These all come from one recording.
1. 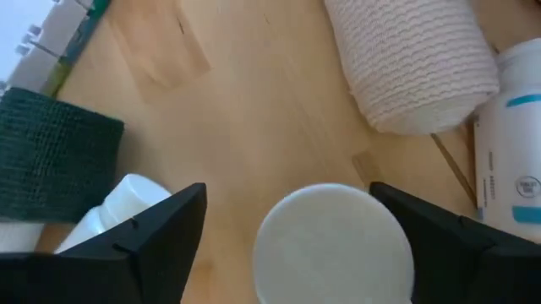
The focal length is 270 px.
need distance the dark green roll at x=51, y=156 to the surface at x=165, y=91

0.064 m

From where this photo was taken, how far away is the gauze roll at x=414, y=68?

0.107 m

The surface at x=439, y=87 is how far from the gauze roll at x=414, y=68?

0.012 m

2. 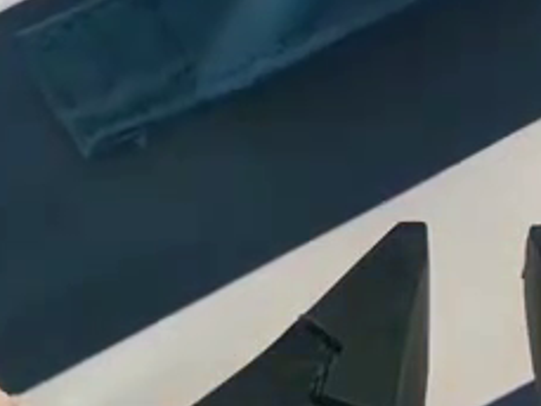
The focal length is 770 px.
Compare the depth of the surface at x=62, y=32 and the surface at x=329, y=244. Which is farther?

The surface at x=329, y=244

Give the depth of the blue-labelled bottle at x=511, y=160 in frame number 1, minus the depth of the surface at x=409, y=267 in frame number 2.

0.025 m

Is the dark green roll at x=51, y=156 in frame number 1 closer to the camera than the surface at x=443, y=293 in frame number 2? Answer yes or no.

Yes

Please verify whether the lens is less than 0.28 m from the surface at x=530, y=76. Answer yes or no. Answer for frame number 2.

Yes

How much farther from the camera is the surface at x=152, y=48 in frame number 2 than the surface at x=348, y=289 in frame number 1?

0.050 m

